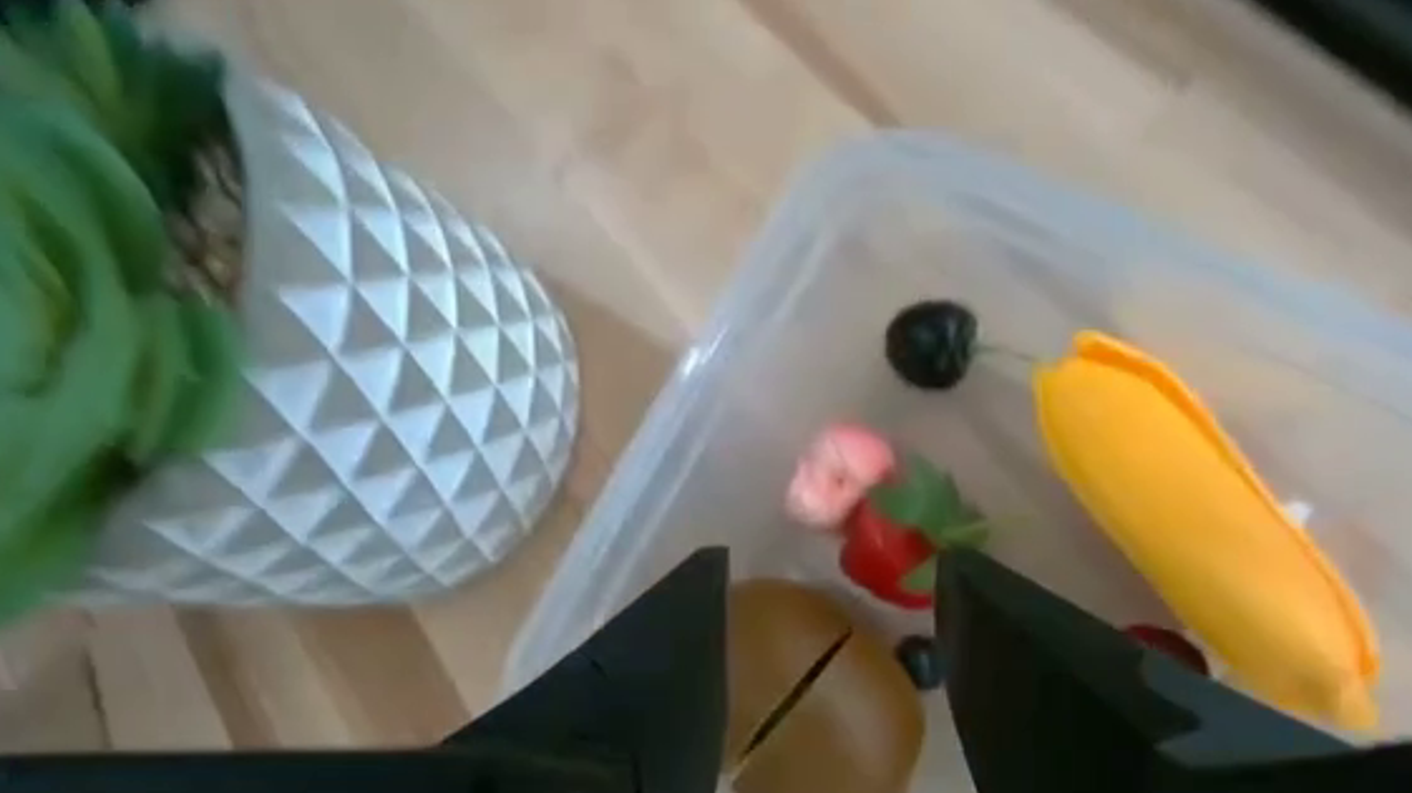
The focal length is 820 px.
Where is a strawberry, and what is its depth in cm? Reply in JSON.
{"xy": [909, 522], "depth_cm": 20.1}
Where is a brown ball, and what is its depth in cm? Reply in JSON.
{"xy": [826, 711], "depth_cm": 18.6}
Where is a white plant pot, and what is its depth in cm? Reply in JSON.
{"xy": [378, 484], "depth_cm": 19.1}
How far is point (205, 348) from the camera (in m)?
0.144
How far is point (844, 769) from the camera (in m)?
0.185
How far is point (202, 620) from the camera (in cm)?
30.3
